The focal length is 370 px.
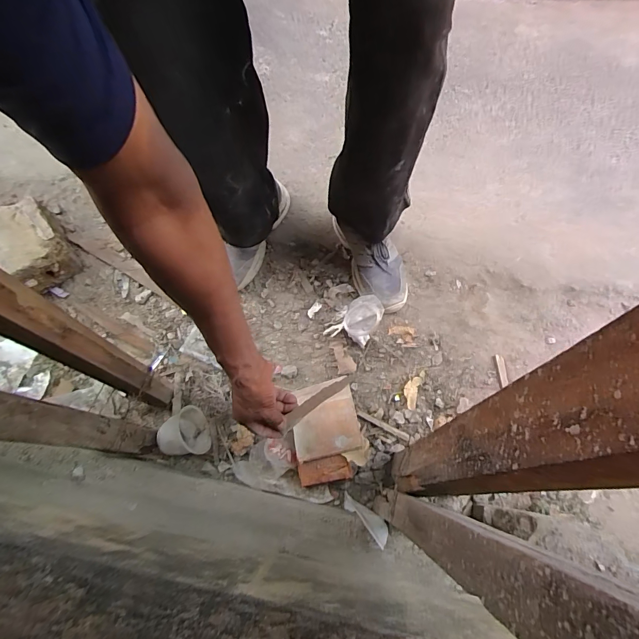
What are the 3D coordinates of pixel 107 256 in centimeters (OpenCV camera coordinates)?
(-49.1, -14.6, 86.1)

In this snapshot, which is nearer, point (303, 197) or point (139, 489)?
point (139, 489)

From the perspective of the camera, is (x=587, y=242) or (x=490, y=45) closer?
(x=587, y=242)

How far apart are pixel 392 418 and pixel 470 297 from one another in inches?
13.21

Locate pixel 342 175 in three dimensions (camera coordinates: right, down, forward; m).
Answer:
(0.040, -0.248, 0.642)

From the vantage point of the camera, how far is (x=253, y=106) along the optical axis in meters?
0.58

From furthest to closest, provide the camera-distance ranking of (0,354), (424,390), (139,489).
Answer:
(0,354)
(424,390)
(139,489)

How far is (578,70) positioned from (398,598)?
1.34 m

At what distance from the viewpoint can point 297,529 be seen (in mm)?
557

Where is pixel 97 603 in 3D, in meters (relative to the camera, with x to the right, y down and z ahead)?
(-0.165, 0.211, 0.278)

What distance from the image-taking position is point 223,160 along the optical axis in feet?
1.87

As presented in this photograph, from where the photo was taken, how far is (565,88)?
1.02 metres

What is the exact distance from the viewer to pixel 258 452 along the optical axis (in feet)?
2.22

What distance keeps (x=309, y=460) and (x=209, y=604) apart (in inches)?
12.60

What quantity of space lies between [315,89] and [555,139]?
2.101ft

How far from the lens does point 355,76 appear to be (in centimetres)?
49.1

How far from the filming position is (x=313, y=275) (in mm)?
844

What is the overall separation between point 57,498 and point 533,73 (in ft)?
4.79

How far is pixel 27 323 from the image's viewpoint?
0.39 metres

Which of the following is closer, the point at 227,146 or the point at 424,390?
the point at 227,146

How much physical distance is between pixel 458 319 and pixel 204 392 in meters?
0.54

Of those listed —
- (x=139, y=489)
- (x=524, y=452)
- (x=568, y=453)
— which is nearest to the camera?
(x=568, y=453)

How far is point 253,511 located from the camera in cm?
58.2
